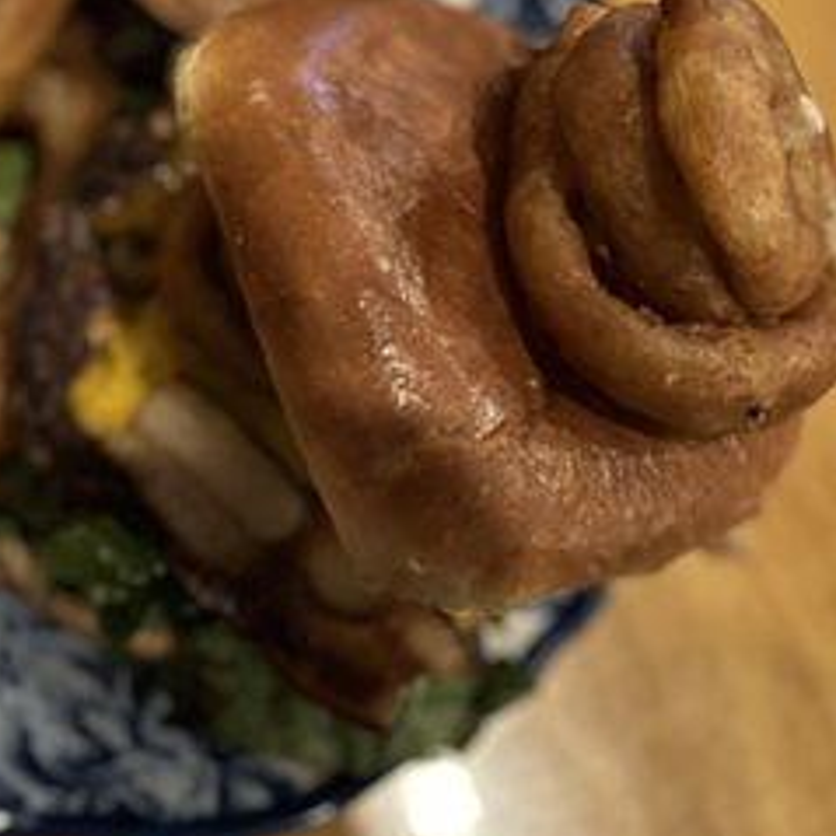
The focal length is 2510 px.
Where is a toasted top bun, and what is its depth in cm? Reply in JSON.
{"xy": [424, 313], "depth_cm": 40.8}
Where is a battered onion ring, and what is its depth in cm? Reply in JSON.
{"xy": [683, 215], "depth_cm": 38.2}
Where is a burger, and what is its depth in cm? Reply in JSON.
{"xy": [407, 348], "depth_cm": 40.6}
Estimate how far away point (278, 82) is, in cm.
42.4
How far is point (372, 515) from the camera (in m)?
0.42
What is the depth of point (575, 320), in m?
0.40
